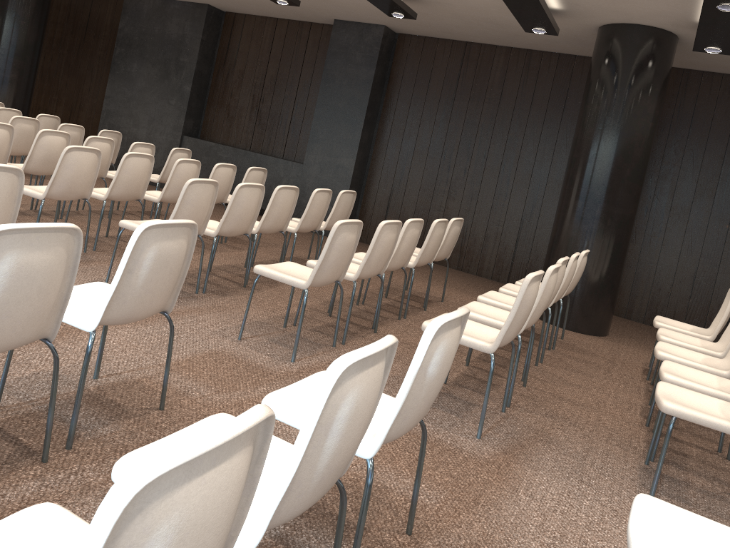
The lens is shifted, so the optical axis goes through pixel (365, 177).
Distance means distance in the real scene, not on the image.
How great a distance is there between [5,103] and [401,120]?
6715mm

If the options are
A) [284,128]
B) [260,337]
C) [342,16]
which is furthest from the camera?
[284,128]

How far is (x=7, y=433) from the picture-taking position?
2366 mm

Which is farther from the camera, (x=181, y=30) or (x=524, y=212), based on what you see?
(x=181, y=30)

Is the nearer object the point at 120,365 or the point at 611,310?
the point at 120,365

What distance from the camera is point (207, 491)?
34.8 inches

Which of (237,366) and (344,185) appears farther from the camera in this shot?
(344,185)

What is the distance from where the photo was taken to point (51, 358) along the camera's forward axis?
3093 millimetres

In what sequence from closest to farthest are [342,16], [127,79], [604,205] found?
[604,205] → [342,16] → [127,79]

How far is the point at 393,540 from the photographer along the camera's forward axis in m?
2.23

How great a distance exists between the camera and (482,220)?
8562 mm

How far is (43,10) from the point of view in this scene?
10694 millimetres

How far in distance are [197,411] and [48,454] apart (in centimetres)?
74

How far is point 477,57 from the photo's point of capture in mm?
8727

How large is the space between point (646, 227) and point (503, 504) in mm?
5896

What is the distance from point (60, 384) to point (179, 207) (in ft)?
5.51

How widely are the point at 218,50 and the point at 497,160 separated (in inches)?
204

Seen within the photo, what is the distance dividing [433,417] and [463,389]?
61 cm

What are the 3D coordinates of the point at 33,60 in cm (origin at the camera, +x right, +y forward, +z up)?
(-569, 1071, 201)

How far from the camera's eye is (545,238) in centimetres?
821

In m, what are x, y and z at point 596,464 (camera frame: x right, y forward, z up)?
(1.20, 3.25, -1.49)

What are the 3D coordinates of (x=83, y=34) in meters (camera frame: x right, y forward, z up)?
(-5.42, 12.05, 2.75)

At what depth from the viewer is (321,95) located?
9289mm
